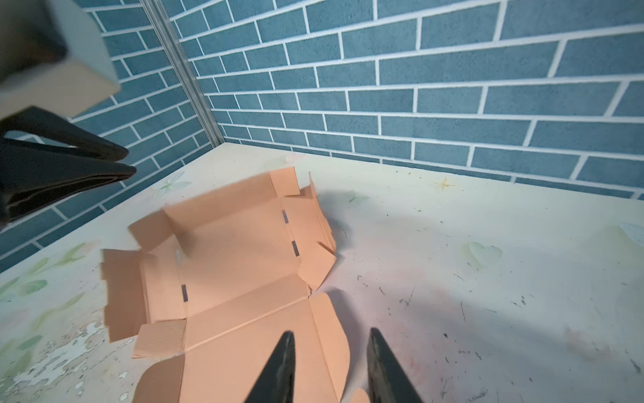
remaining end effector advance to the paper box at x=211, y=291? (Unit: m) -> 0.153
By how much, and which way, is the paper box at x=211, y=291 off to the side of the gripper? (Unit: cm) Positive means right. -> -14.4
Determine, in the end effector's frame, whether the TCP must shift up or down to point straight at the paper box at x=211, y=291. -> down
